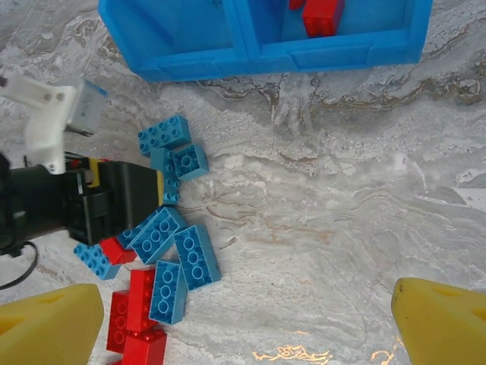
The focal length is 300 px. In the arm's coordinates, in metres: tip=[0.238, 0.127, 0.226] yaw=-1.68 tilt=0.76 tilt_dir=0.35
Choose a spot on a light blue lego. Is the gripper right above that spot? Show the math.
Light blue lego: at (190, 159)
Spot straight below the gripper: (333, 263)
Gap right in the image: about -0.148 m
Gap up in the image: about 0.119 m
Image right, in the arm's axes = (cos(yaw), sin(yaw)) = (cos(-1.68), sin(-1.68)) = (-0.109, -0.994)
Image up, in the arm's axes = (-sin(yaw), cos(yaw)) = (0.994, -0.109)
Move = gap right * image right + gap up * image up = -0.148 * (-0.109, -0.994) + 0.119 * (0.994, -0.109) = (0.134, 0.134) m
Goal = tip + move = (0.238, 0.127) + (0.134, 0.134) = (0.372, 0.261) m
Distance to move = sqrt(0.134^2 + 0.134^2) = 0.190 m
Lined up (within 0.02 m)? 0.190 >= 0.02, so no
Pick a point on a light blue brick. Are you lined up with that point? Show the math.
Light blue brick: at (171, 133)
Spot straight below the gripper: (333, 263)
Gap right in the image: about -0.171 m
Gap up in the image: about 0.152 m
Image right, in the arm's axes = (cos(yaw), sin(yaw)) = (cos(-1.68), sin(-1.68)) = (-0.109, -0.994)
Image up, in the arm's axes = (-sin(yaw), cos(yaw)) = (0.994, -0.109)
Move = gap right * image right + gap up * image up = -0.171 * (-0.109, -0.994) + 0.152 * (0.994, -0.109) = (0.170, 0.153) m
Goal = tip + move = (0.238, 0.127) + (0.170, 0.153) = (0.408, 0.280) m
Distance to move = sqrt(0.170^2 + 0.153^2) = 0.229 m
Lined up (within 0.02 m)? 0.229 >= 0.02, so no
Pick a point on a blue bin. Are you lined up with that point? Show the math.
Blue bin: at (169, 39)
Spot straight below the gripper: (333, 263)
Gap right in the image: about -0.181 m
Gap up in the image: about 0.287 m
Image right, in the arm's axes = (cos(yaw), sin(yaw)) = (cos(-1.68), sin(-1.68)) = (-0.109, -0.994)
Image up, in the arm's axes = (-sin(yaw), cos(yaw)) = (0.994, -0.109)
Move = gap right * image right + gap up * image up = -0.181 * (-0.109, -0.994) + 0.287 * (0.994, -0.109) = (0.305, 0.149) m
Goal = tip + move = (0.238, 0.127) + (0.305, 0.149) = (0.543, 0.276) m
Distance to move = sqrt(0.305^2 + 0.149^2) = 0.339 m
Lined up (within 0.02 m)? 0.339 >= 0.02, so no
